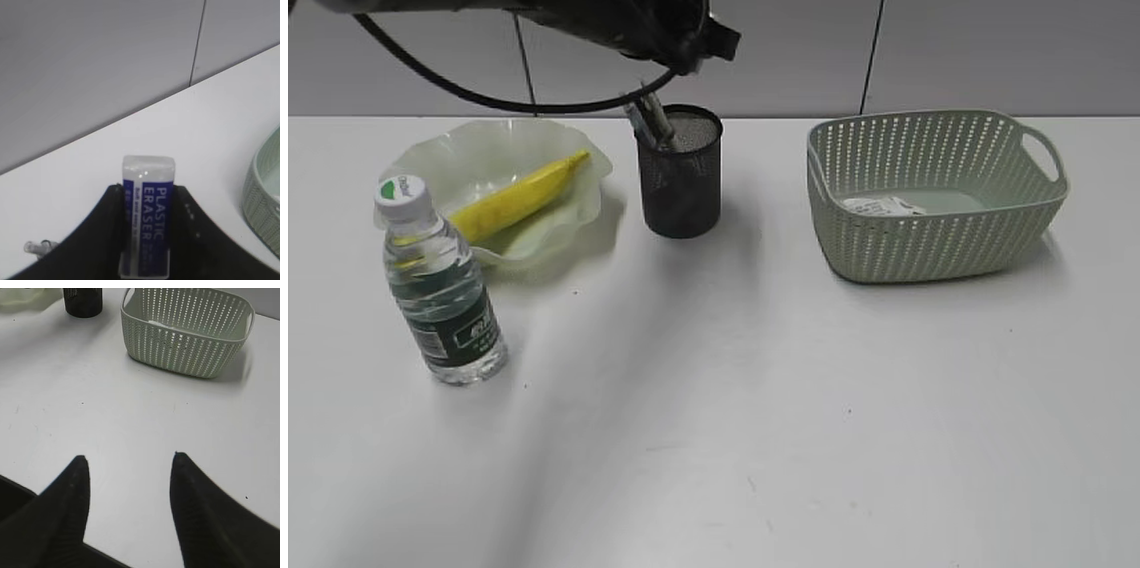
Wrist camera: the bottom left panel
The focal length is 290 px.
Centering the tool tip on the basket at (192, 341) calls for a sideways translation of 9.6 centimetres right.
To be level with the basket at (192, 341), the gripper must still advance 33.3 centimetres.
